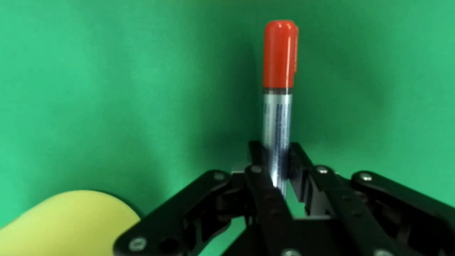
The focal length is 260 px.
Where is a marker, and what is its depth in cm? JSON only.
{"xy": [282, 29], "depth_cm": 14.0}
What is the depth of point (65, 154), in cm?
17.4
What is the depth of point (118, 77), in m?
0.167
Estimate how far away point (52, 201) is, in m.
0.156
